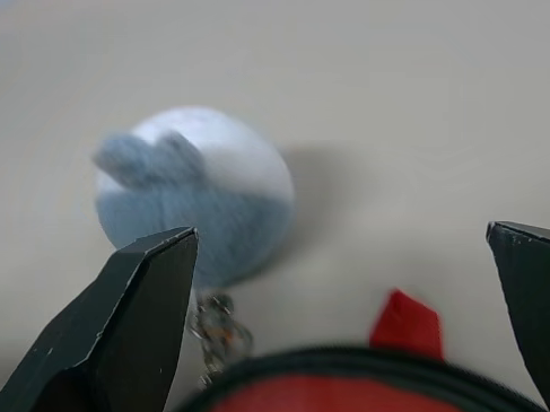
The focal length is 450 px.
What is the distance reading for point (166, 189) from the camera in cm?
15.4

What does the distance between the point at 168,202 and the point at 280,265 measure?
0.063 meters

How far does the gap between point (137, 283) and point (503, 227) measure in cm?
7.6

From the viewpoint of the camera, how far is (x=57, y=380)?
0.058m

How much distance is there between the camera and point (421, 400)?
0.140 meters

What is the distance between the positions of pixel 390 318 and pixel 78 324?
0.399 feet

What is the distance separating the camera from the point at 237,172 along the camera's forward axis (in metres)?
0.164

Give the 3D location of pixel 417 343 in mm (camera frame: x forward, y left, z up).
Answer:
(153, -49, -48)

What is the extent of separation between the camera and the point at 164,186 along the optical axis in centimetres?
15.4

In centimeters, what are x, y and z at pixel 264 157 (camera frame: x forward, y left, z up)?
(17.4, 0.4, 1.9)

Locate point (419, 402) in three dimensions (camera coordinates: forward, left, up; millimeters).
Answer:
(140, -46, -62)

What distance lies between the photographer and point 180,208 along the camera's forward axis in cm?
15.7

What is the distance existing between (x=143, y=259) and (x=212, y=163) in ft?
0.281

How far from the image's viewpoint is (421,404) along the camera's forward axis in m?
0.139

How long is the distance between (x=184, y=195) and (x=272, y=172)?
1.45 inches

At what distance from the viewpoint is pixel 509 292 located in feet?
0.305

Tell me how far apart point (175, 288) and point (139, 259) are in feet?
0.048

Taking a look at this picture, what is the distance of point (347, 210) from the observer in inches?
7.93

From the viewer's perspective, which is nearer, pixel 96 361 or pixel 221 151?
pixel 96 361

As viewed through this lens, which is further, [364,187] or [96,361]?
[364,187]
